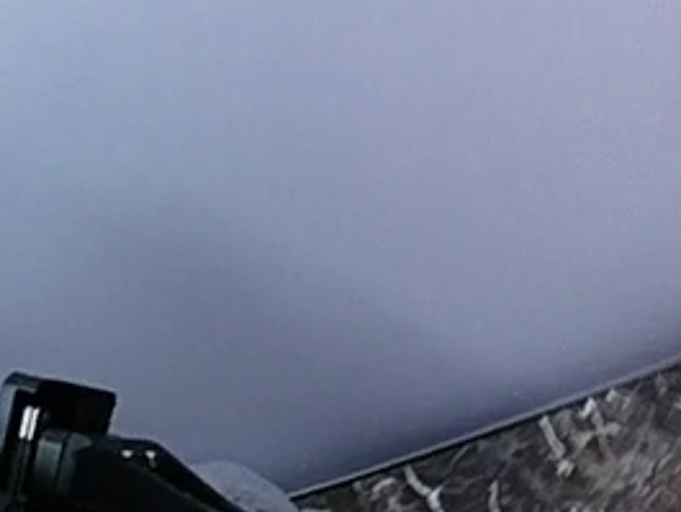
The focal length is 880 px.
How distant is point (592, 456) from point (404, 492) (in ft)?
0.482

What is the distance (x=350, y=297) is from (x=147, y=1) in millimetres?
260

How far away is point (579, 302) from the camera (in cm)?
72.0

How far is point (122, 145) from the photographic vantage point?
1.811ft

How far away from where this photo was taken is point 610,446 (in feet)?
2.126

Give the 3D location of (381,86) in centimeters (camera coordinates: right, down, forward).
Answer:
(2.9, -11.4, 58.9)

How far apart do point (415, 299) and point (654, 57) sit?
265 mm

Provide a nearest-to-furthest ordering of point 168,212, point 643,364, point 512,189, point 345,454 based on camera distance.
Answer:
point 168,212
point 512,189
point 345,454
point 643,364

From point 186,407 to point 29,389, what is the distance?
38.9cm

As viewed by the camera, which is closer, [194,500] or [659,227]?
[194,500]

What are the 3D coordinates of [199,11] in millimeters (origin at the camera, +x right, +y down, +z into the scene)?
(-85, -153, 531)

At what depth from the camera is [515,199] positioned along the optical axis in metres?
0.658

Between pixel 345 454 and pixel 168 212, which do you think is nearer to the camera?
pixel 168 212

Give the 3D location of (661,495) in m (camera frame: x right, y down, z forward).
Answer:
(0.237, 0.167, 0.597)

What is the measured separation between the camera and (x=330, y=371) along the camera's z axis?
0.672 meters

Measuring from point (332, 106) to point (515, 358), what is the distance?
0.901 feet

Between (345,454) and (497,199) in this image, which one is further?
(345,454)

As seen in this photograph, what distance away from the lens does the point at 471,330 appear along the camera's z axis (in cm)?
69.7

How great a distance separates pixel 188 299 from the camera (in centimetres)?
61.2

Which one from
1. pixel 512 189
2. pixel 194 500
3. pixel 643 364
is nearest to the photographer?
pixel 194 500

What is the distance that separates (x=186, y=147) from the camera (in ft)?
1.857

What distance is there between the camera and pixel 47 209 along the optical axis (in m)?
0.553
